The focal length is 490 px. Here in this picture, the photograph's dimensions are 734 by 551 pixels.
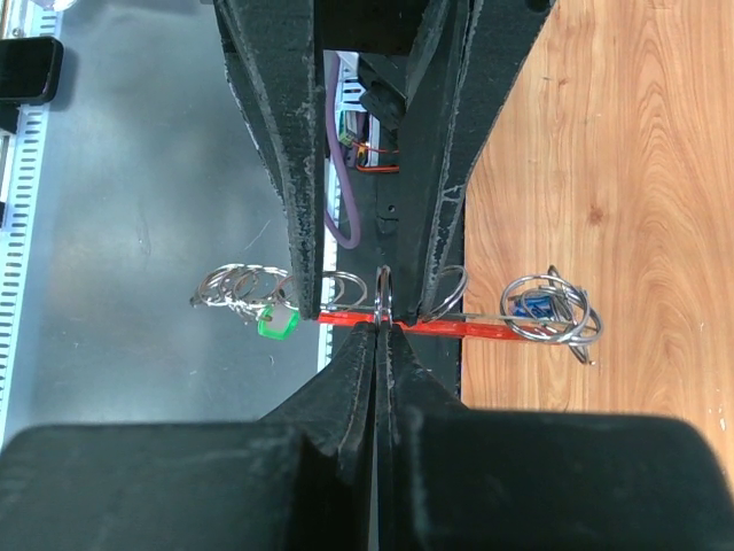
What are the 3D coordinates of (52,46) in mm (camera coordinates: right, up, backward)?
(-354, 258, -553)

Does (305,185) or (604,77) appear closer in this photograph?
(305,185)

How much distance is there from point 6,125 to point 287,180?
2.025ft

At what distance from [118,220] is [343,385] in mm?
511

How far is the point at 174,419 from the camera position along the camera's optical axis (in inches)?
19.06

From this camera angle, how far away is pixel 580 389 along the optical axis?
41.7 cm

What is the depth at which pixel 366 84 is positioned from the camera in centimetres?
36.3

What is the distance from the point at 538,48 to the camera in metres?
0.463

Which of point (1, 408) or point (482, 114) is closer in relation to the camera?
point (482, 114)

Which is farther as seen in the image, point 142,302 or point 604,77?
point 142,302

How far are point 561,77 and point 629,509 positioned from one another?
1.636 feet

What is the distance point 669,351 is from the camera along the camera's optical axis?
40.7cm

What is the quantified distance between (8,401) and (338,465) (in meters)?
0.619

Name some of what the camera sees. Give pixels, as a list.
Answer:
- blue-headed key (533, 305)

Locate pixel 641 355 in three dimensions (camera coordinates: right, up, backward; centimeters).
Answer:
(23.3, -6.8, -41.1)

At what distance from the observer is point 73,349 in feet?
1.696

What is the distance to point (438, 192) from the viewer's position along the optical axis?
107 millimetres

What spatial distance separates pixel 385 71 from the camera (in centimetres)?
33.7
